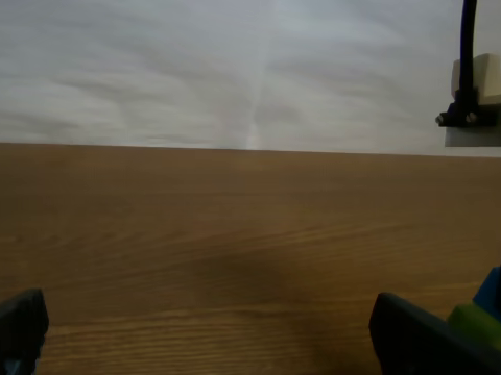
Please tell me the depth of the blue cube located at [494, 289] as seen from the camera. (Unit: mm) Just the number.

197

Camera view: the blue cube located at [494, 289] left or right of the gripper?

right

What's the image-vertical offset of the green cube located at [482, 322] from the gripper's line in the wrist camera, in mm? Just the number. Use signs: + is down.

+90

Give the depth of the green cube located at [482, 322] relative to the camera. (Unit: mm) Just the number.

204

How far do the fingertips need to slide left or right to match up with the green cube located at [482, 322], in mm? Just the number. Use signs: + is right.

+164

